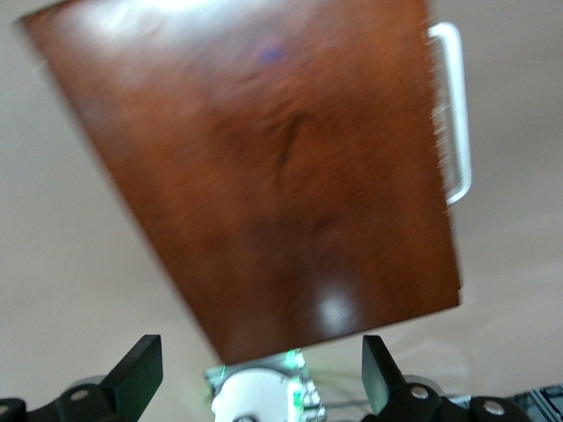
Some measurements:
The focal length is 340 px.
Horizontal and vertical move so the jaws point at the box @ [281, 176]? 0.8 cm to the right / 8.3 cm up
What advance is still needed to bring the fingertips level with the box? About 11.3 cm
